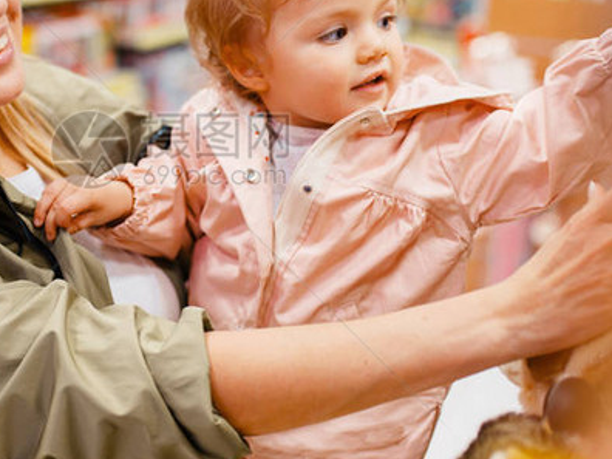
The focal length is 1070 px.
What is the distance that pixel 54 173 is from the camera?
42.3 inches

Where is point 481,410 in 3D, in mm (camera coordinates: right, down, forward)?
(112, 116, 724)

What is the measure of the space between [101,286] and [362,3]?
1.21ft

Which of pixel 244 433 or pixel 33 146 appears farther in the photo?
pixel 33 146

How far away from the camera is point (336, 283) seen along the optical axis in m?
0.79

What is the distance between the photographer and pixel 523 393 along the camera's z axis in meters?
0.69

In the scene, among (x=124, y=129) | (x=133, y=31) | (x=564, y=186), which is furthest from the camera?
(x=133, y=31)

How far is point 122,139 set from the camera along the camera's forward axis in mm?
1060

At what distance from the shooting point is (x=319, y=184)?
30.3 inches

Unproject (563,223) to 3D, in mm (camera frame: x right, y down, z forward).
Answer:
(161, -5, 704)

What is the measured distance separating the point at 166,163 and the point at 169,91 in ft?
7.03

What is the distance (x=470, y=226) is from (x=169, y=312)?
303 mm

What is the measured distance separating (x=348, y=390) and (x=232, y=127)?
0.22 m

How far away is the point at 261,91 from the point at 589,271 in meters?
0.29

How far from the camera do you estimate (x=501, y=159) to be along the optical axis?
0.75 meters

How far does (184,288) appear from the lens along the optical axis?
983mm

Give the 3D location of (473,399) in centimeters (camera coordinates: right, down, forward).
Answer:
(11, 11, 74)

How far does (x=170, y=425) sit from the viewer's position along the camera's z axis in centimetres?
78

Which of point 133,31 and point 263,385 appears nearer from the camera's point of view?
point 263,385

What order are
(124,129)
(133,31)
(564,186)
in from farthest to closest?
(133,31) > (124,129) > (564,186)

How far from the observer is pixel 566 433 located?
24.0 inches

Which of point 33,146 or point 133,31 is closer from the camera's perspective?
point 33,146

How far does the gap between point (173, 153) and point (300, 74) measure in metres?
0.19
